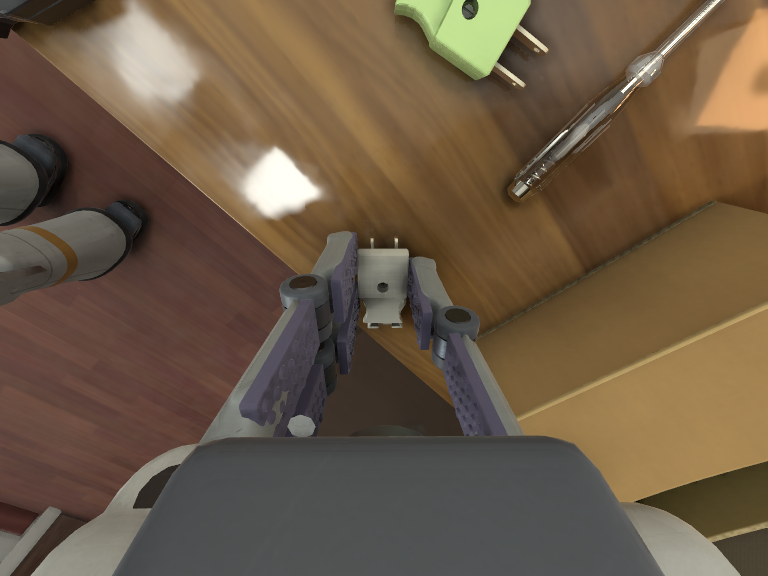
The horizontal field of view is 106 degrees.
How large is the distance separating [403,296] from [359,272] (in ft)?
0.084

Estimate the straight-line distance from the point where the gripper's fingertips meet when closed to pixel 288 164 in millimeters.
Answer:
78

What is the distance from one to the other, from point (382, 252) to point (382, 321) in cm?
4.0

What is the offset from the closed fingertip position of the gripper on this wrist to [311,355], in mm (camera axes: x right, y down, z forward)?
(-21, 18, -47)

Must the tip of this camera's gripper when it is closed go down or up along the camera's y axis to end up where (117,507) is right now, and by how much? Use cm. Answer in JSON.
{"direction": "down", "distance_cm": 2.8}

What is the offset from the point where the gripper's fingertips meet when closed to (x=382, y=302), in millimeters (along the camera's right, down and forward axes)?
(0, 6, 19)

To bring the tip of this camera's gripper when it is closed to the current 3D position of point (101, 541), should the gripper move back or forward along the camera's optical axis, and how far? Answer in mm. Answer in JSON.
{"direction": "back", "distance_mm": 99}

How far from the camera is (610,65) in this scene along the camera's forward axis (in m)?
0.124

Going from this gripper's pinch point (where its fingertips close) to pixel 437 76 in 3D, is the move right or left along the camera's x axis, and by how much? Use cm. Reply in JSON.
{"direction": "right", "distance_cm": 2.3}

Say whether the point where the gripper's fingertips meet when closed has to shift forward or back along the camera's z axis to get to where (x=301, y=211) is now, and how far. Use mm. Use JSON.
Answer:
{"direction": "forward", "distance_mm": 21}

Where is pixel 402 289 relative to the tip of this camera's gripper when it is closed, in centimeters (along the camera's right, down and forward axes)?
(1.0, -0.1, 1.3)

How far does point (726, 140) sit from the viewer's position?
138 mm

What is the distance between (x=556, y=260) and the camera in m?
0.169

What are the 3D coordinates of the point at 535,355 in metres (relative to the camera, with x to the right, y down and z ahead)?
(0.082, 0.037, 0.158)

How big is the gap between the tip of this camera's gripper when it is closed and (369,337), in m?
0.493

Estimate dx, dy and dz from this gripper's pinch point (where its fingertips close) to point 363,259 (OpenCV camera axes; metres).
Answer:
(-0.009, -0.015, 0.005)

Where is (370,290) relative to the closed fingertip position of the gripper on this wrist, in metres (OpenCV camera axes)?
(-0.006, 0.000, 0.013)

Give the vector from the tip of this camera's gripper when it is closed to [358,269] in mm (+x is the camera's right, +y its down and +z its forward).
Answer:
(-12, -10, 7)

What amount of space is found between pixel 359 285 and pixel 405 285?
2.3cm

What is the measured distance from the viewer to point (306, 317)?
3.15 inches
